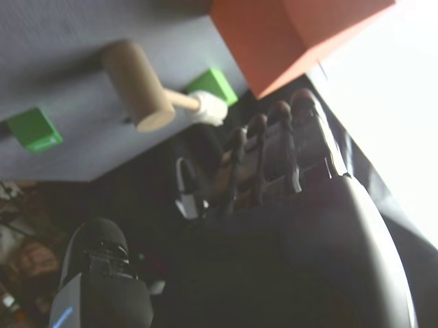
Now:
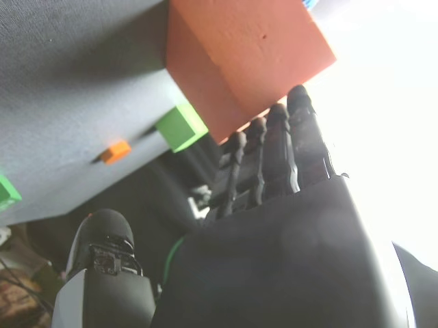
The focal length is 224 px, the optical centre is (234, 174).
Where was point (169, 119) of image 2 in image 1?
[203, 82]
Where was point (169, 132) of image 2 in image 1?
hidden
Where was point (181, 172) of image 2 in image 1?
[203, 148]
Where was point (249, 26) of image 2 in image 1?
out of view
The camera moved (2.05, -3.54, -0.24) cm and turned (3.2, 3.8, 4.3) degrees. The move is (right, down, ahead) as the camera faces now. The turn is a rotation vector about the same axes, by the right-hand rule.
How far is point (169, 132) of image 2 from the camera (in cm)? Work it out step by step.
In image 1: hidden, so can't triangulate
Depth by eye ≈ 42.3 cm
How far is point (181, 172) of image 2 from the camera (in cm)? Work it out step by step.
In image 1: (203, 148)
Lens distortion: small
Corrected for the turn = (203, 148) rotated by (-3.2, -3.8, -4.3) degrees = (186, 163)
Shift in y = 163 − 172 = -9 px, too small to triangulate
Depth by eye ≈ 93.8 cm
